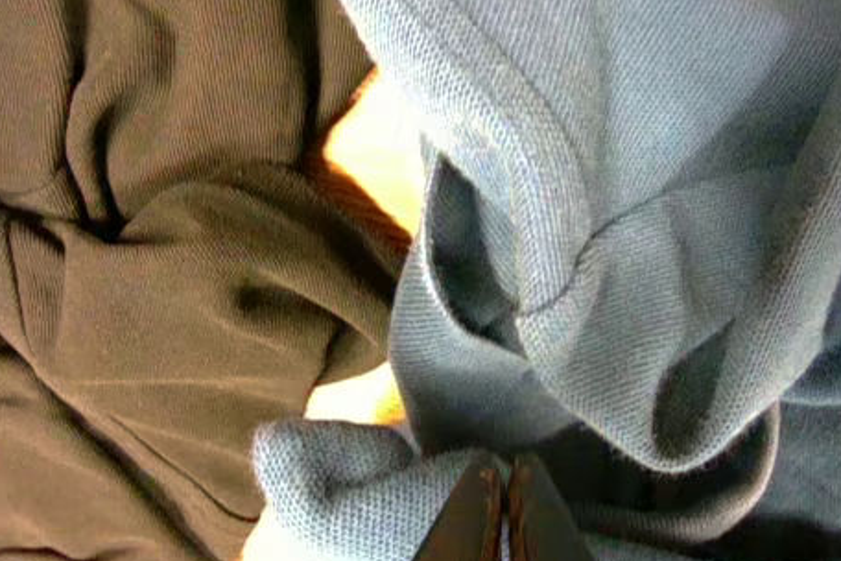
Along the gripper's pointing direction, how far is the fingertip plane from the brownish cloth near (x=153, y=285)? around 5 cm
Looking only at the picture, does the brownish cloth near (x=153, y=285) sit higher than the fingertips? yes
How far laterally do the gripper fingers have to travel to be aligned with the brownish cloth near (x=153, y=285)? 8 cm left
